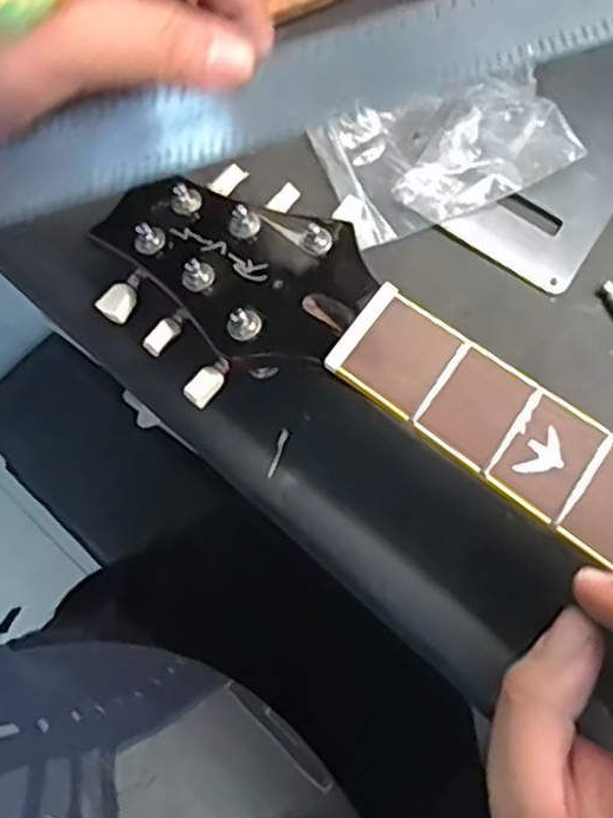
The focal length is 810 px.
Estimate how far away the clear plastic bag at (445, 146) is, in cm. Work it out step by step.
Opposite edges: (335, 215), (576, 135)
True span ≈ 12.9 cm
Apparent span = √((576 - 335)² + (215 - 135)²) = 254 px
Distance from the camera = focal length × true span / apparent span = 810 × 12.9 / 254 = 41.1 cm
